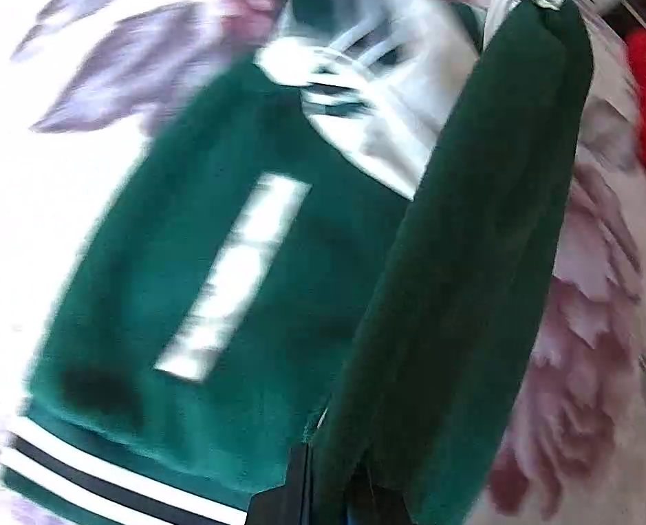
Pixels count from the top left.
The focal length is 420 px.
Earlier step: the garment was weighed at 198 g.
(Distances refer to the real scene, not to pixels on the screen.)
**How much is the distance from the spot at pixel (235, 415) to the spot at pixel (40, 274)? A rough figure will do. Spell it out.**
Seventeen centimetres

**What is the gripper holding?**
Part of a green garment.

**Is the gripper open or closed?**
The gripper looks closed on some fabric.

**What depth would a depth sensor at the camera report for the spot at pixel (137, 177)? A rough figure will do. Spell it out.**
Twenty-seven centimetres

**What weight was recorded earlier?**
The recorded weight was 198 g.

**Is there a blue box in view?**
No, there isn't one.

**If I'm looking through this camera, how far away is the green jersey seen at (155, 316)? A rough figure will do. Spell it out.**
Twenty-four centimetres

**Which is nearest the camera out of the spot at pixel (236, 459) and the spot at pixel (208, 49)?**
The spot at pixel (236, 459)

